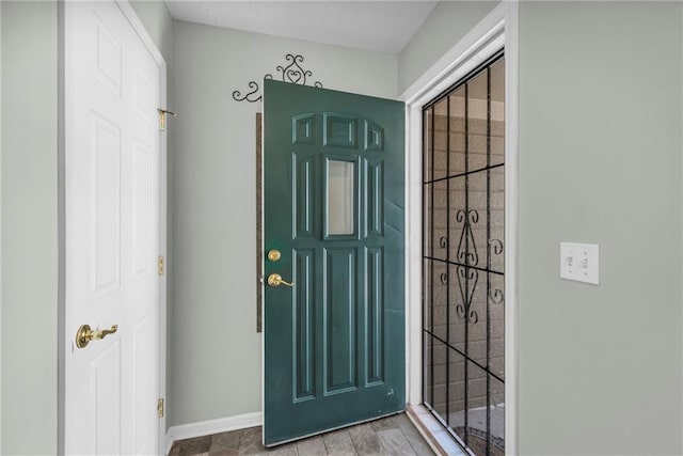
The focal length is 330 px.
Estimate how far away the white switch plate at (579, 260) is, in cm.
96.9
